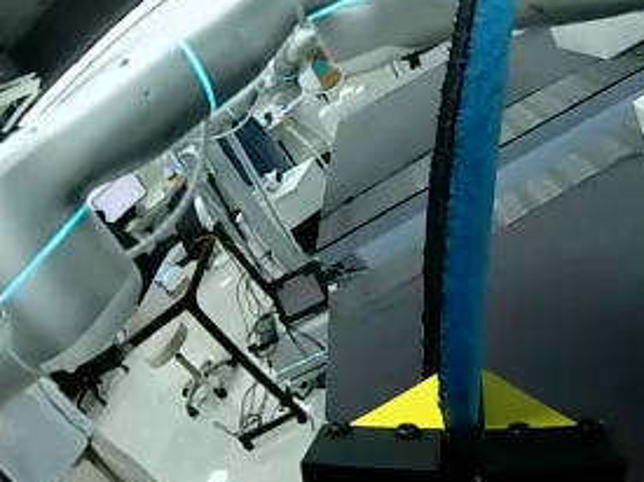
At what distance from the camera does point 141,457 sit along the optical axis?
2.704 meters

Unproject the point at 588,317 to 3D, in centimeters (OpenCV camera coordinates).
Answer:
(34.2, 10.7, 57.2)

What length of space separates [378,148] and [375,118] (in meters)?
0.482

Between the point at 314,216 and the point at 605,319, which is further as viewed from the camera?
the point at 314,216

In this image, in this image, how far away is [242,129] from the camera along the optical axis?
365.7 cm

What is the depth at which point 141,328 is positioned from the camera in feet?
6.020

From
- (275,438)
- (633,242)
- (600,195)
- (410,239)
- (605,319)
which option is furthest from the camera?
(275,438)

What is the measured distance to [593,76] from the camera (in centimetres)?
116.8

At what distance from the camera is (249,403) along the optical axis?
8.009 ft

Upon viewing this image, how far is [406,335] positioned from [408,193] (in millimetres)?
555

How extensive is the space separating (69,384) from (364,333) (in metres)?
4.395

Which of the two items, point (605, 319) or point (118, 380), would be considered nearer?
point (605, 319)

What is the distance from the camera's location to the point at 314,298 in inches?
77.85

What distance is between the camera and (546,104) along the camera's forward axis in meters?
1.205

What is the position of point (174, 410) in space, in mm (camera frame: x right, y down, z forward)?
(-986, 1060, 2917)

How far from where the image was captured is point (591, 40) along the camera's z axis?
4.105ft

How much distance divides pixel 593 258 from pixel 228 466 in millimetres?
2016

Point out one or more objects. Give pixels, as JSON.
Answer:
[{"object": "insole", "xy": [469, 225]}]
